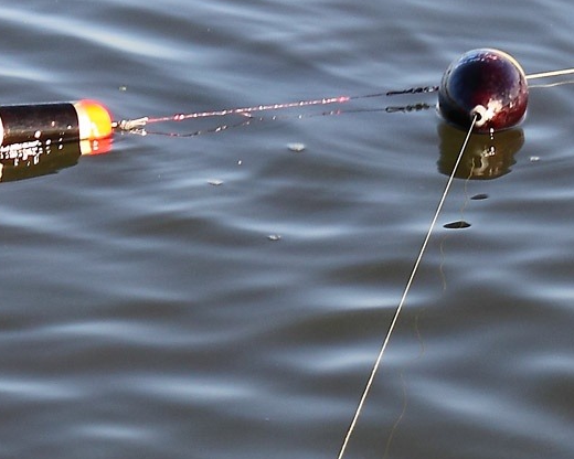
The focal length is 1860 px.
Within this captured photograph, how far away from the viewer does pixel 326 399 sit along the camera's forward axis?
512cm

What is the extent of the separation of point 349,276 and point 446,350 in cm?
47

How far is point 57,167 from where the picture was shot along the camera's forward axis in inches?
249

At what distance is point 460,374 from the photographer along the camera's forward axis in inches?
206

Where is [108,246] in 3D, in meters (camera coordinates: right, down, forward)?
(-0.56, 0.05, 5.86)

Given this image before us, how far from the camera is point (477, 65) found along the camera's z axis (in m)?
6.31

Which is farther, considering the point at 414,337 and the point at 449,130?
the point at 449,130

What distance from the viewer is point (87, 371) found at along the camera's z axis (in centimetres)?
523

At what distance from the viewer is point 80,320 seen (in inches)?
215

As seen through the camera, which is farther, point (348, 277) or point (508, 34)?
point (508, 34)

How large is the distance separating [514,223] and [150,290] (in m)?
1.22

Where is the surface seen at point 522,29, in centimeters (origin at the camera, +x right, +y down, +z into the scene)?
(91, -78, 718)

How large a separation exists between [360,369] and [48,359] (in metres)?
0.88

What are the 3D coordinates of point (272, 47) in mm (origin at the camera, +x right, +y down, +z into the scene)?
(-57, -690, 7042)

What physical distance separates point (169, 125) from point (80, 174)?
0.41 meters

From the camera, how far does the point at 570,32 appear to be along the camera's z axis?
716 centimetres

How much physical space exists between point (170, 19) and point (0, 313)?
6.82 ft

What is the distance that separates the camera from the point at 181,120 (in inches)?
257

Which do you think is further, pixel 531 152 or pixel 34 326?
pixel 531 152

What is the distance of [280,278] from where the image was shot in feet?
18.6

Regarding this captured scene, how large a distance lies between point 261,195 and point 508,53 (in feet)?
4.52
